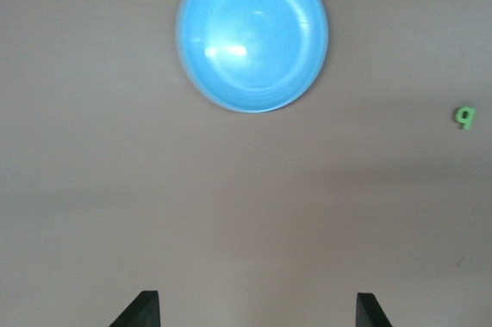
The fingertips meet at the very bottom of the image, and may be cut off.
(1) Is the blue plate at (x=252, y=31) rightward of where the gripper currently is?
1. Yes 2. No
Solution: 2
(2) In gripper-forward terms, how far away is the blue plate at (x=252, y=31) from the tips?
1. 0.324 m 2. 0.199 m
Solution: 1
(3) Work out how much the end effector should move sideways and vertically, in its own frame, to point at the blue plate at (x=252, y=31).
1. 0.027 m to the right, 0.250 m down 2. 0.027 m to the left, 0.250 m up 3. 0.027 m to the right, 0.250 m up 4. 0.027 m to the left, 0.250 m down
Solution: 2
